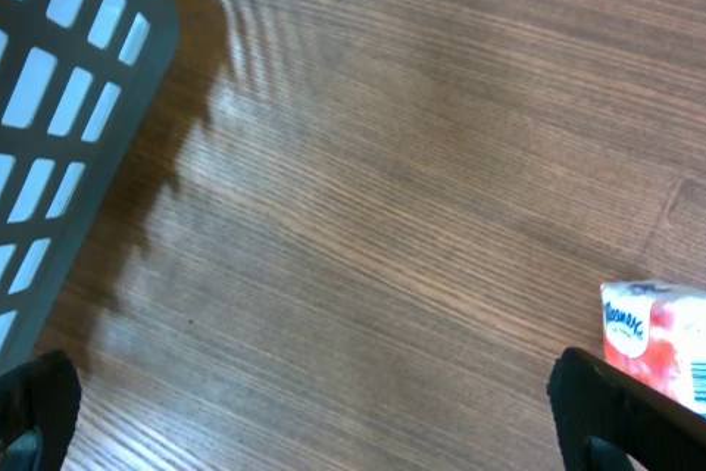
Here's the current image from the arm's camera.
Distance the end effector must still advance to draw level with the small red-and-pink packet located at column 680, row 330 (inches)? Just the number.
2.2
In which direction and by how much should the end effector translate sideways to align with the small red-and-pink packet located at column 680, row 330 (inches)? Just the number. Positive means right.
4.9
